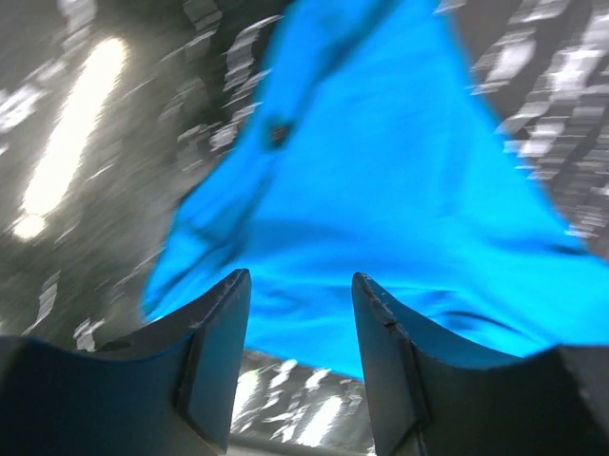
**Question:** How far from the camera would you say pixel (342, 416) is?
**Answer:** 14.1 in

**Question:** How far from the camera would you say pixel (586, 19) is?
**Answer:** 10.1 in

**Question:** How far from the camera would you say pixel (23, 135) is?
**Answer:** 7.4 in

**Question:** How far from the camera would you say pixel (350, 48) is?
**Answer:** 8.5 in

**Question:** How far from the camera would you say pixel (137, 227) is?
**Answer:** 8.9 in

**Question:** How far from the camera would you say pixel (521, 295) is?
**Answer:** 13.9 in

